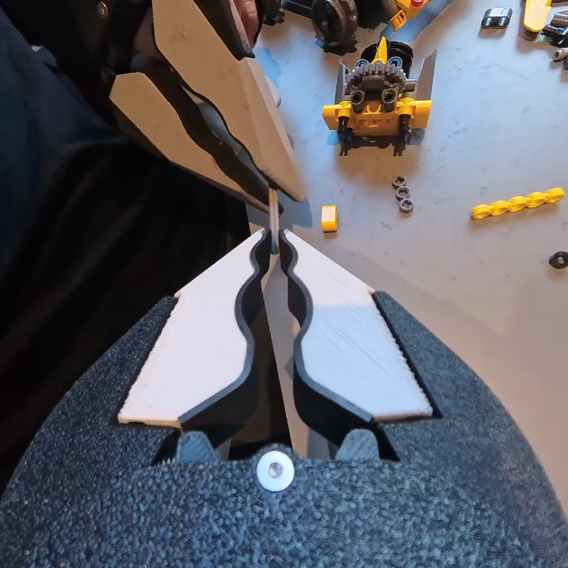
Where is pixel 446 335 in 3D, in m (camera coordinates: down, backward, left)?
(0.023, -0.153, -0.076)

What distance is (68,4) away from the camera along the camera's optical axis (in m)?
0.13

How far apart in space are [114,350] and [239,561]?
5.2 centimetres

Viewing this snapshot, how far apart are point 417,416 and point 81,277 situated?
0.20m

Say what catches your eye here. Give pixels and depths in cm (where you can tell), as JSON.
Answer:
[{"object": "yellow studded beam", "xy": [518, 203], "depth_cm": 15.6}, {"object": "loose yellow block", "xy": [329, 218], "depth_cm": 17.9}, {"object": "yellow-grey gear assembly", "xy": [375, 98], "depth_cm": 16.6}, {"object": "small black ring", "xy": [561, 259]}]

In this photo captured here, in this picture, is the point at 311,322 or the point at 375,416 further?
the point at 311,322

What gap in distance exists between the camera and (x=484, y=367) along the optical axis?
0.477ft

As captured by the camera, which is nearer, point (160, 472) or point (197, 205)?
point (160, 472)

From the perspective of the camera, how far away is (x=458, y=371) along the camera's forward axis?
0.247ft

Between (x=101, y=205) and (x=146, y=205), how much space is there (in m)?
0.03

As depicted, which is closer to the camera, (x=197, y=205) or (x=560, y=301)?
(x=560, y=301)

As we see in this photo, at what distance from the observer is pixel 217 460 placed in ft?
0.20

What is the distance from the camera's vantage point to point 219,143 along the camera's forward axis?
0.15 meters

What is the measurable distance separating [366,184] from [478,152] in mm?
62

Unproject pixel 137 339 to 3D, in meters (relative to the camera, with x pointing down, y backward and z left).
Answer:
(0.014, -0.081, 0.037)

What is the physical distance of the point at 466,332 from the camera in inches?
5.97

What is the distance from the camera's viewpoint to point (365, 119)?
17.5 centimetres

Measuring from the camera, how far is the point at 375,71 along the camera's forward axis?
149 millimetres
